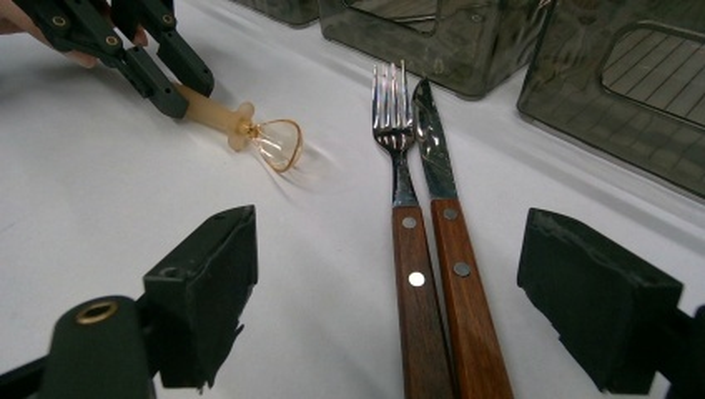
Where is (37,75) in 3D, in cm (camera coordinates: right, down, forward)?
(-25.2, -9.9, 28.7)

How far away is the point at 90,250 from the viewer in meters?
0.166

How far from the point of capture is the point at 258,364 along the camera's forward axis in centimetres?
12.6

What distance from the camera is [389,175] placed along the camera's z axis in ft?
0.602

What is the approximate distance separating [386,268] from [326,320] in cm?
3.2

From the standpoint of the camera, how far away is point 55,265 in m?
0.162

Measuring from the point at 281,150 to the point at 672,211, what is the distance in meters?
0.188

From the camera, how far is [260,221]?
17.0 centimetres

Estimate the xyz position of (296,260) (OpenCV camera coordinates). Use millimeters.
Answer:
(-24, 26, 154)

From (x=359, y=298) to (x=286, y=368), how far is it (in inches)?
1.41

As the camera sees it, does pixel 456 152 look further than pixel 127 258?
Yes

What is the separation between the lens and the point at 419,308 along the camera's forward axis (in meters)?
0.126

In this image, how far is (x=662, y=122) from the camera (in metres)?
0.154

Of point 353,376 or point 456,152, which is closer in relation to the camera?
point 353,376

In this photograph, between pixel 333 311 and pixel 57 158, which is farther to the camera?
pixel 57 158

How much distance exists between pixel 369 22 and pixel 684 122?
181 mm

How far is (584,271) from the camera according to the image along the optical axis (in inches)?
2.89
